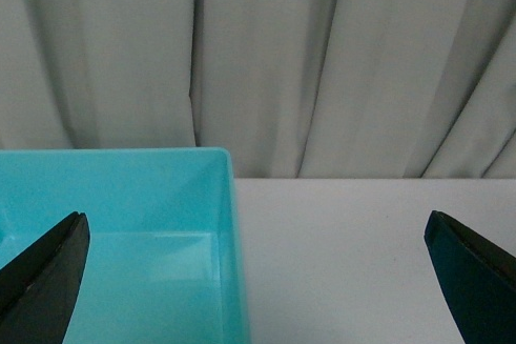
The distance from the fingertips to the turquoise bin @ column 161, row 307 is 12 in.
